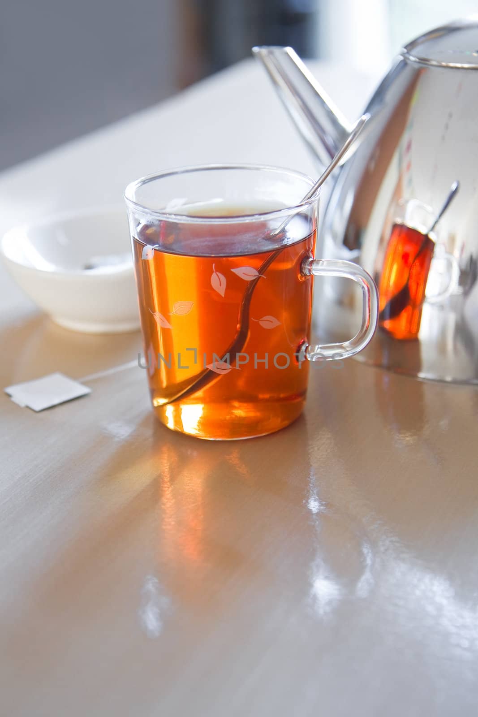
Query: Could you tell me how long the white paper tea bag tag is in the real world?
Result: 37 millimeters
Query: Depth reading at the glass mug?
Result: 454 millimeters
Query: Compared to 60 millimeters, is the glass mug handle at x=366, y=308 wider?
Result: no
Query: Which is further into the scene, the glass mug handle at x=366, y=308 or the teapot spout?
Result: the teapot spout
Query: The glass mug — how wide is it in reality?
Result: 89 millimeters
Query: What distance separates the metal spoon at x=326, y=170 from the teapot spout at x=305, y=102?
Result: 100 millimeters
